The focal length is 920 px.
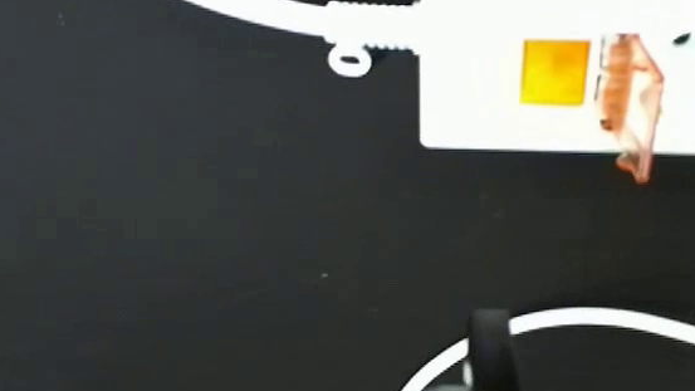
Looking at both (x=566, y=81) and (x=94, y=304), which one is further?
(x=94, y=304)

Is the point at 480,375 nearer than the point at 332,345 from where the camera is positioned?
Yes

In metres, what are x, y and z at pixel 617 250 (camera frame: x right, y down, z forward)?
(0.105, 0.021, 0.348)

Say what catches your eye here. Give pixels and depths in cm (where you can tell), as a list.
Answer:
- thin cord [602,318]
- switch [556,72]: 27.3 cm
- black table [13,231]: 37.4 cm

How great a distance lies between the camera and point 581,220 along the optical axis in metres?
0.341

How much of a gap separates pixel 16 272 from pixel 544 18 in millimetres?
236

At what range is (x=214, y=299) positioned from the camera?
0.384m

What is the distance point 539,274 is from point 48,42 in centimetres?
19.6

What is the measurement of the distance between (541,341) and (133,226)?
0.560 ft

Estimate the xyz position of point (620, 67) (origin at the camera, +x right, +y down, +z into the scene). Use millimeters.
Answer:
(81, -38, 270)

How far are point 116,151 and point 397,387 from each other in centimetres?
15.6

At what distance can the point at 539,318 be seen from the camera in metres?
0.369

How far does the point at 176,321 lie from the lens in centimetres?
39.3

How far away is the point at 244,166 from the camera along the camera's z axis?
344mm

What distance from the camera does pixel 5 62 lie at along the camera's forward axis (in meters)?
0.331

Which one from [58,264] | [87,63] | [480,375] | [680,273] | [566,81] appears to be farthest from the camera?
[58,264]

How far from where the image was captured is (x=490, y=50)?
270mm

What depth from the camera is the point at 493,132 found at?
0.285m
